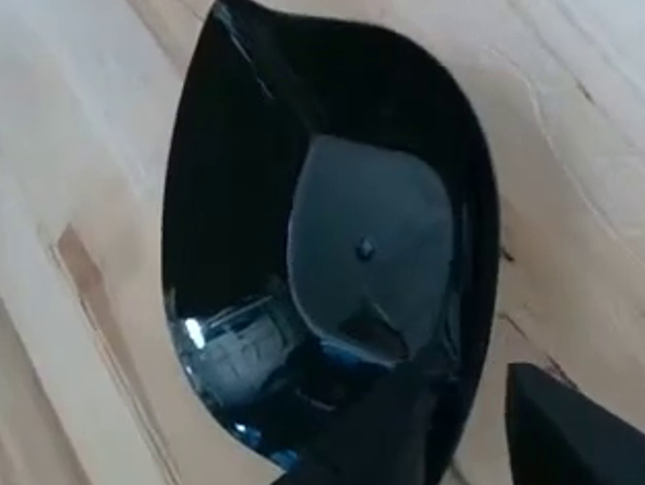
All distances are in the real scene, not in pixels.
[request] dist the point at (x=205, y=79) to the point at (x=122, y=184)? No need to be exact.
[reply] 7 cm.
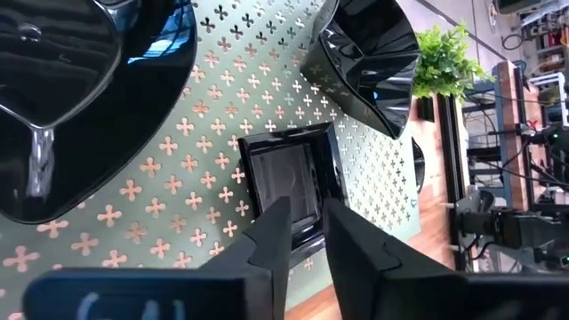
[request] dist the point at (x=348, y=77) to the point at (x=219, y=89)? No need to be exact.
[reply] 10 cm.
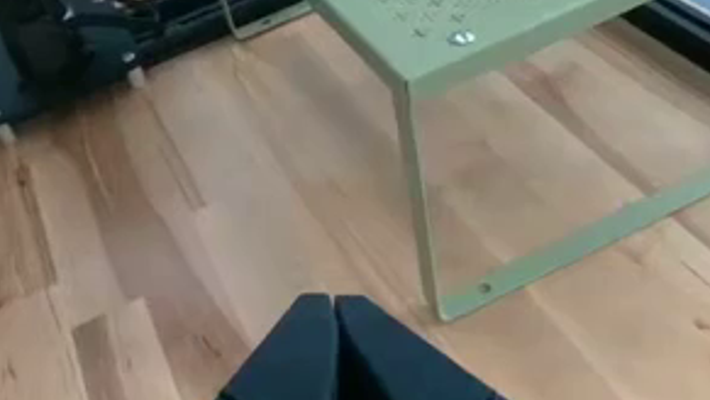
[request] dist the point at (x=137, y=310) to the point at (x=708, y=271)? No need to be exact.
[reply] 29 cm.
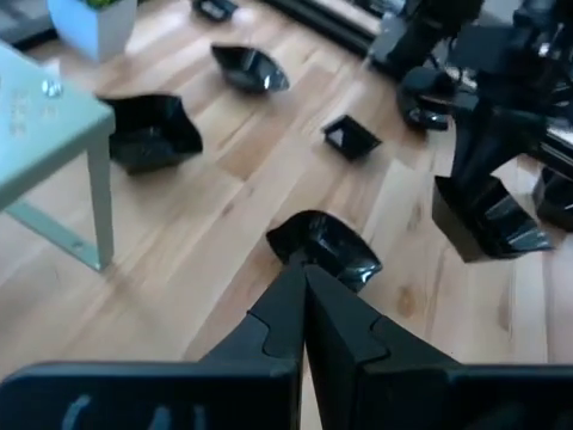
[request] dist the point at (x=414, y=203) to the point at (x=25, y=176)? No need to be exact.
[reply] 41 cm.
